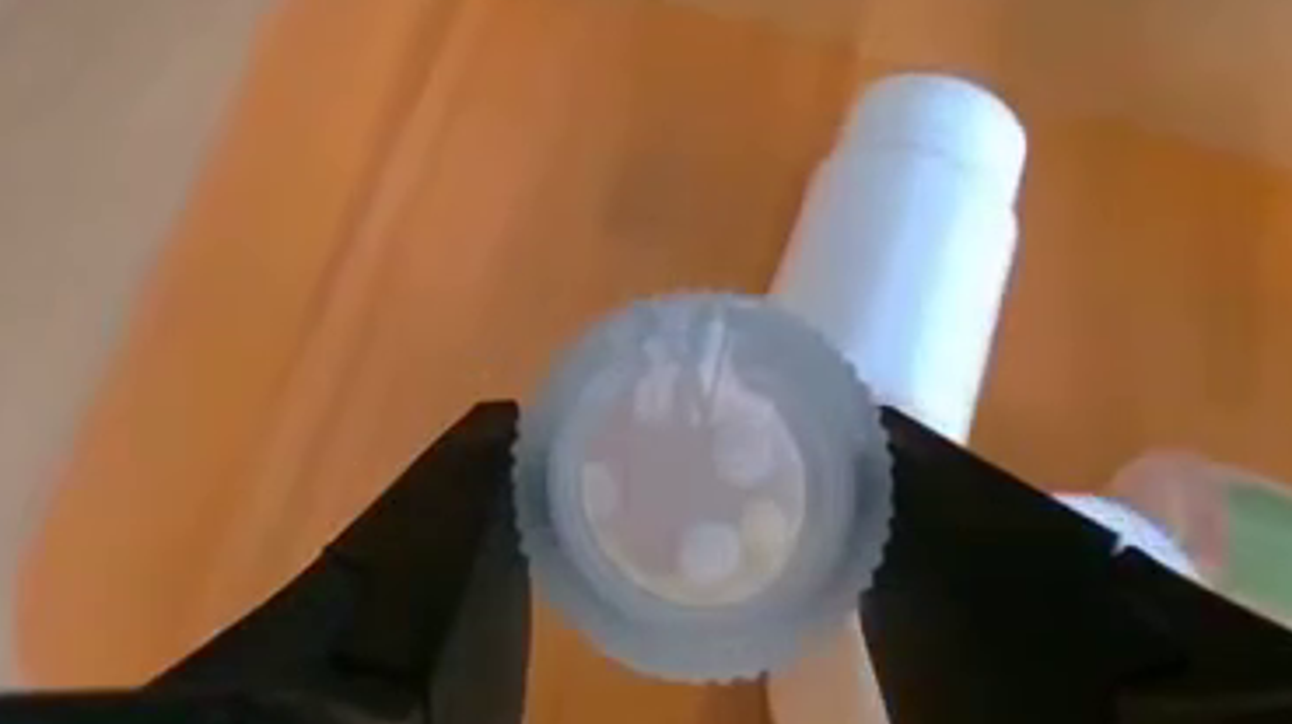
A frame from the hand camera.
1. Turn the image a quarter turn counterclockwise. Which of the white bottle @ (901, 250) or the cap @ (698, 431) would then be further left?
the white bottle
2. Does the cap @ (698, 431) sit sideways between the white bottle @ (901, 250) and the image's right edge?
no
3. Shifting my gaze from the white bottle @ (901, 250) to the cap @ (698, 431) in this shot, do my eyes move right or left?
left
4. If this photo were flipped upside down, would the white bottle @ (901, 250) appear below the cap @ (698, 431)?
yes
